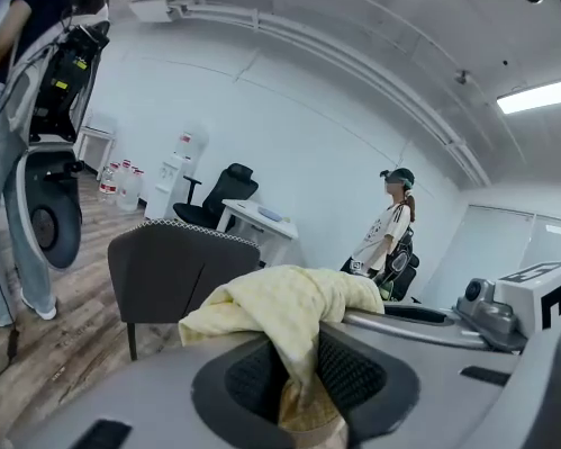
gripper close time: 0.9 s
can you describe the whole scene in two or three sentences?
it's a tilted wide-angle view of a room with white walls and a wood-look floor, with a pale yellow cloth bunched up in a dark gripper in front. behind it are a grey chair, a black office chair at a white desk, and a water dispenser with big bottles beside it. a person in a cap and white top stands to the right, and part of another person shows at the left edge.
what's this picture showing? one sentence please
a gripper holds a pale yellow cloth in a white-walled room with chairs, a desk and a person in a cap standing in the background.
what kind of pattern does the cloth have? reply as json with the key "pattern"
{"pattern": "checkered"}
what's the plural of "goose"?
geese
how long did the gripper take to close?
it took 0.9 s to close.
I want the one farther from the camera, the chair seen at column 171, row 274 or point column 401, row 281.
Point column 401, row 281.
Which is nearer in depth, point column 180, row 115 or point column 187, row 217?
Point column 187, row 217.
